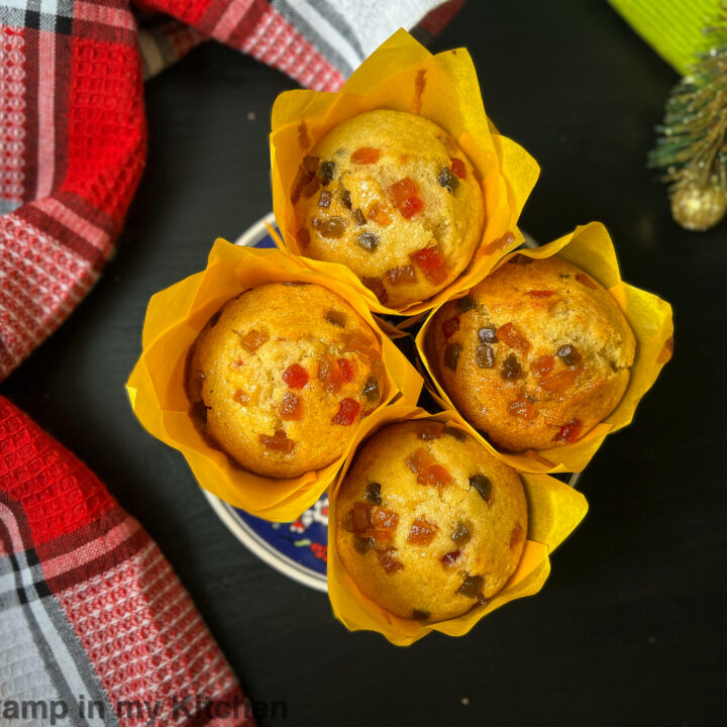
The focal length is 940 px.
Measured from the camera, the muffin at 533,352 is 31.2 cm away.
The vector from the blue and white plate at 311,527 to pixel 531,436 has a length of 9.1 cm.
Relative to the camera, the yellow tulip paper liner at 175,346 sits at a depth of 31.4 cm.
The range from the camera to the blue and white plate at 311,527 is 35.4 cm.
Measured from the camera, pixel 531,436 is 32.1 cm away.
Looking through the camera, pixel 658,166 is about 38.7 cm away.
